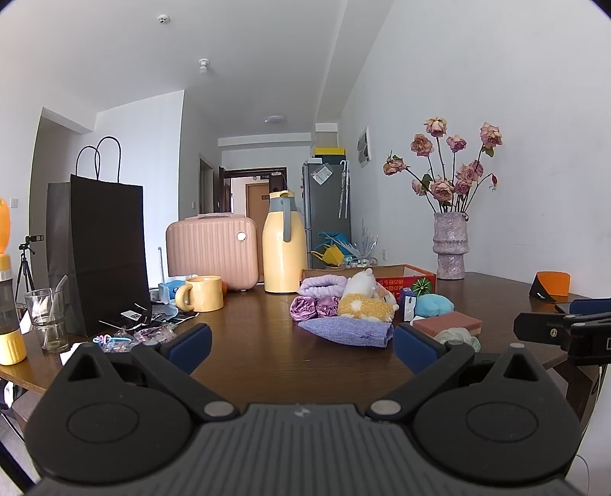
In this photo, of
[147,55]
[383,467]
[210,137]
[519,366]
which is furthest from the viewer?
[210,137]

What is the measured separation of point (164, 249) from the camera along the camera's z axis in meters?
2.930

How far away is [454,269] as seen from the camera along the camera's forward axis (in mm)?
918

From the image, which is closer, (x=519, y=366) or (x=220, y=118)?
(x=519, y=366)

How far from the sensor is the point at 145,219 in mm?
2887

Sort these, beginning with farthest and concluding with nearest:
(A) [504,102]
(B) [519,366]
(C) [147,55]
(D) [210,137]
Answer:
1. (D) [210,137]
2. (C) [147,55]
3. (A) [504,102]
4. (B) [519,366]

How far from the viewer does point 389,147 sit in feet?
6.631

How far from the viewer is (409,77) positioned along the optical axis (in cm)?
145.8

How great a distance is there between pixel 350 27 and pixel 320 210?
220.7cm

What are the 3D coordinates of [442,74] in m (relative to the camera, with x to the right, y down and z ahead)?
(0.695, -0.902, 1.096)

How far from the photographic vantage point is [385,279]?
2.096 ft

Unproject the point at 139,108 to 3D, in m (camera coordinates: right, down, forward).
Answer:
(-2.041, -1.830, 2.780)

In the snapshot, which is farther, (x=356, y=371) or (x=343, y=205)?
(x=343, y=205)

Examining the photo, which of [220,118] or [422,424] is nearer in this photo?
[422,424]

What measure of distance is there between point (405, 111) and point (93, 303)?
1910mm

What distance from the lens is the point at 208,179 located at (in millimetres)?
4280

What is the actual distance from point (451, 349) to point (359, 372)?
287mm

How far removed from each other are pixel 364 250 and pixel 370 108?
143.8cm

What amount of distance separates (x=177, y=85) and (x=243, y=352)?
3394 millimetres

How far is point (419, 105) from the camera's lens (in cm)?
142.1

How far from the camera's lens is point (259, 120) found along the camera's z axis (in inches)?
159.35

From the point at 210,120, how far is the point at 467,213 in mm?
3959

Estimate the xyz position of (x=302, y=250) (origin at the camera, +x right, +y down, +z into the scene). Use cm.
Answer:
(-0.5, -1.3, 87.8)
